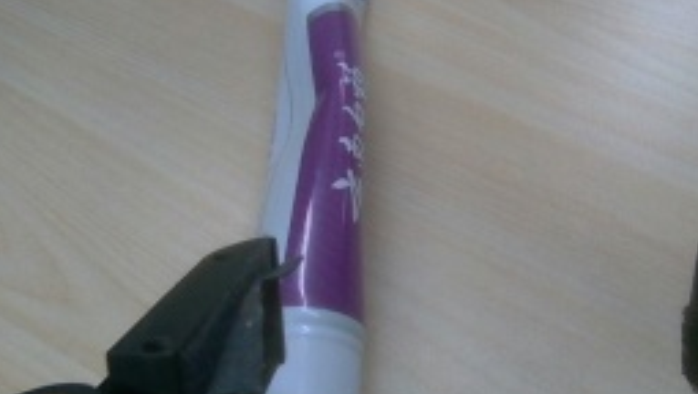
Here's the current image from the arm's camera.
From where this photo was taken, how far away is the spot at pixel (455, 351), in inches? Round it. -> around 6 in
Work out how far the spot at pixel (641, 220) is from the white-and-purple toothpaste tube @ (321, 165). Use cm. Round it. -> around 10 cm
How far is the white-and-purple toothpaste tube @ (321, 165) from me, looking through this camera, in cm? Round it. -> around 16 cm
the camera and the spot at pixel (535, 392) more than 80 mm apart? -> yes
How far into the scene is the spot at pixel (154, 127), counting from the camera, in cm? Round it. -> around 22 cm
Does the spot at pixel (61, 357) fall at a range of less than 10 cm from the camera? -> no
